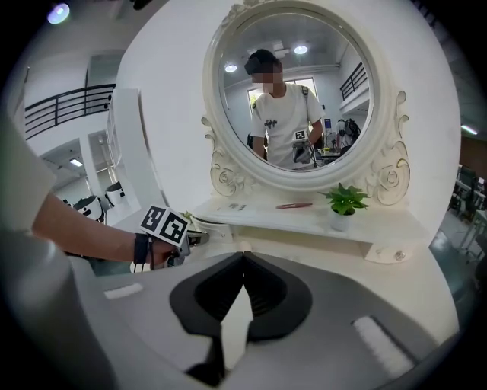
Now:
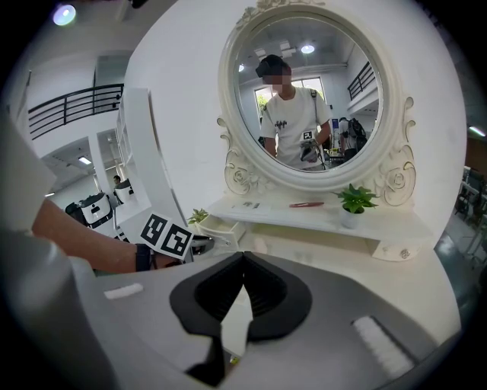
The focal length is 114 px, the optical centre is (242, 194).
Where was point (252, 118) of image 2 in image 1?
[240, 118]
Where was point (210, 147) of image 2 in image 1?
[197, 147]
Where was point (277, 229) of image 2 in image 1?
[264, 231]
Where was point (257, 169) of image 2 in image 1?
[242, 169]
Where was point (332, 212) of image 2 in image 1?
[320, 213]
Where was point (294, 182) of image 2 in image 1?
[281, 182]
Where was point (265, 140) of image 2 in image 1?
[253, 139]
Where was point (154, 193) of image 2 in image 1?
[144, 196]
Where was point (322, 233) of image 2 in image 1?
[311, 235]
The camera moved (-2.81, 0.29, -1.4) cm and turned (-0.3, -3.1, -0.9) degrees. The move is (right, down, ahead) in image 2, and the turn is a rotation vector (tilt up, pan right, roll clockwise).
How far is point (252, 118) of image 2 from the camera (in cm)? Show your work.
In image 1: (240, 118)
Lens distortion: too large to triangulate
Estimated depth ≈ 34.5 cm
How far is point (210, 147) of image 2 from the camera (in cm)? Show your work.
In image 1: (197, 147)
Lens distortion: small
Corrected for the turn = (197, 147) rotated by (0.3, 3.1, 0.9) degrees = (205, 147)
Parallax in x = 205 − 210 = -5 px, too small to triangulate
Estimated depth ≈ 56.4 cm
